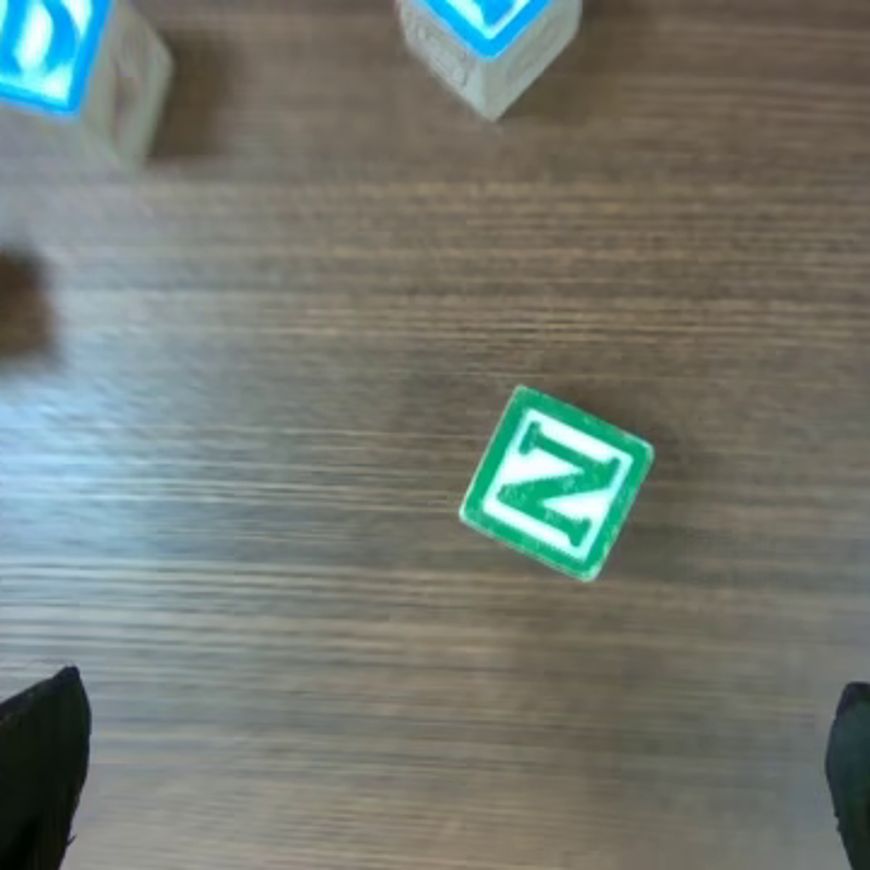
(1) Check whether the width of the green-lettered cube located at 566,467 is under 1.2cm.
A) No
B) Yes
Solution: A
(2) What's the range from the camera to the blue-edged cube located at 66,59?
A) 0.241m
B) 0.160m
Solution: B
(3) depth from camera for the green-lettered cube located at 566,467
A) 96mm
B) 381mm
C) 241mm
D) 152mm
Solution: D
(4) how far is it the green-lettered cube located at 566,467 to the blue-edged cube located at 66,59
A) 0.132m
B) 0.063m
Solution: A
